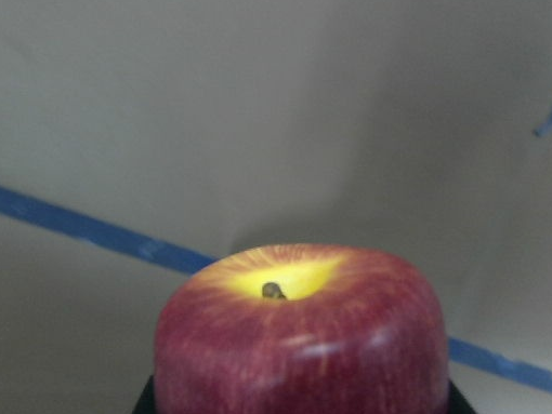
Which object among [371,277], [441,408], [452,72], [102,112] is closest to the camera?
[441,408]

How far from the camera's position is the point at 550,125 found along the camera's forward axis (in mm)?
215

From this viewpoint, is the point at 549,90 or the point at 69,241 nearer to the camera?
the point at 69,241

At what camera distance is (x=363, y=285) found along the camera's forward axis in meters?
0.152

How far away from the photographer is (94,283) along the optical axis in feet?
0.617

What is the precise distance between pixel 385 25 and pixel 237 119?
68 millimetres

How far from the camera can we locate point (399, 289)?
15.2cm

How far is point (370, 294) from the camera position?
14.8 cm

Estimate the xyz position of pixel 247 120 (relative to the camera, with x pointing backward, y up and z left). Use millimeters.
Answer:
(-191, 33, 11)

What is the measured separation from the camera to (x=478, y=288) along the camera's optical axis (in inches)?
8.60

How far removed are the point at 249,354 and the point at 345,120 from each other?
0.334 feet

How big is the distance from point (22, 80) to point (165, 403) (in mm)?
122

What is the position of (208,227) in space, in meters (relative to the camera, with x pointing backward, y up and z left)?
(-0.193, -0.008, 0.026)

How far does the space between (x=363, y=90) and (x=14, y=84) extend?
12.8cm

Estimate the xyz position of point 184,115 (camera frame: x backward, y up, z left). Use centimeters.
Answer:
(-18.6, 3.4, 3.4)

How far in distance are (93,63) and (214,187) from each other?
62 mm

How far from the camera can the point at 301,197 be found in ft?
0.652

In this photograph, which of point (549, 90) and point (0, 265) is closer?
point (0, 265)

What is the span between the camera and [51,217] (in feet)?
0.598

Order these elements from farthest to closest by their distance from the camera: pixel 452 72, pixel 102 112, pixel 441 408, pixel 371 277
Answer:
1. pixel 452 72
2. pixel 102 112
3. pixel 371 277
4. pixel 441 408

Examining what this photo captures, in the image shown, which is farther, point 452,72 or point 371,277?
point 452,72

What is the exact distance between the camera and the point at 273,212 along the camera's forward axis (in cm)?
19.7

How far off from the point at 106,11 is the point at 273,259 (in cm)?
10.6
